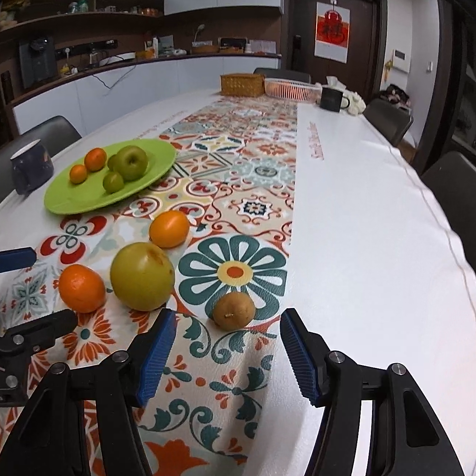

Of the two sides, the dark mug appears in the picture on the right.
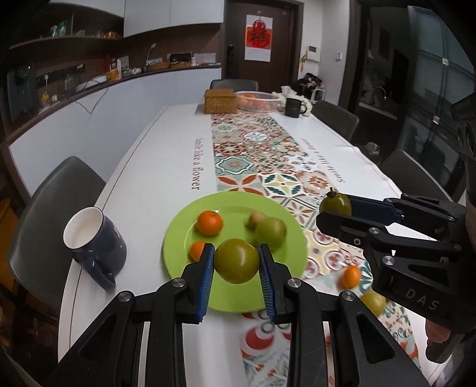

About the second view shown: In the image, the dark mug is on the left.
